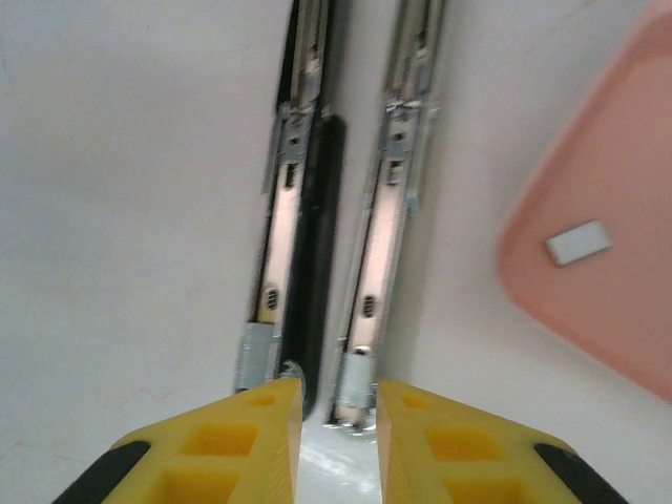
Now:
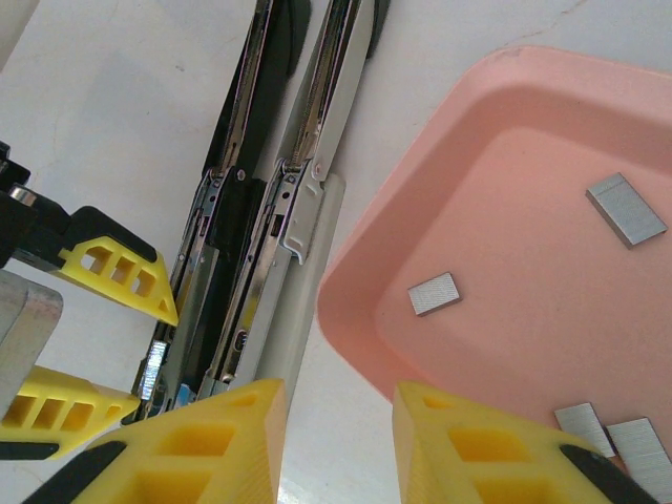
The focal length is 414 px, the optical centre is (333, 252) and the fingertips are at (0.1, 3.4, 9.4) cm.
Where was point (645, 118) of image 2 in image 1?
out of view
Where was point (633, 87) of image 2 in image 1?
out of view
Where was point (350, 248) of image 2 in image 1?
[525, 199]
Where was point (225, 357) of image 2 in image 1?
[350, 326]
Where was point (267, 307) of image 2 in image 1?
[393, 266]
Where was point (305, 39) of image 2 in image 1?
out of view
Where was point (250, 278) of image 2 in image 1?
[368, 235]
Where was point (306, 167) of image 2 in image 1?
[423, 102]
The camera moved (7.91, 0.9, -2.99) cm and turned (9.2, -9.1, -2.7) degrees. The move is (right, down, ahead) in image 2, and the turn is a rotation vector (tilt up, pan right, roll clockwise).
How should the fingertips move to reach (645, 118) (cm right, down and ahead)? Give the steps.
Match in image 1: out of view, so can't triangulate
Depth ~ 13.7 cm
Right of the camera = (x - centre x) * depth / focal length = (645 - 333) * 13.7 / 414 = 10.3 cm
Down from the camera = (y - centre y) * depth / focal length = (118 - 252) * 13.7 / 414 = -4.4 cm
From the fingertips = (right, down, depth) - fingertips = (10.3, -4.4, 13.7) - (0.1, 3.4, 9.4) = (10.2, -7.8, 4.3) cm
Would the fingertips close on that exact spot? no
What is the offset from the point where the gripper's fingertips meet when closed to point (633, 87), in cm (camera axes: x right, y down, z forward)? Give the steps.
Match in image 1: out of view, so can't triangulate
Depth ~ 13.2 cm
Right of the camera = (x - centre x) * depth / focal length = (633 - 333) * 13.2 / 414 = 9.6 cm
Down from the camera = (y - centre y) * depth / focal length = (87 - 252) * 13.2 / 414 = -5.3 cm
From the fingertips = (right, down, depth) - fingertips = (9.6, -5.3, 13.2) - (0.1, 3.4, 9.4) = (9.5, -8.7, 3.8) cm
Would the fingertips close on that exact spot? no
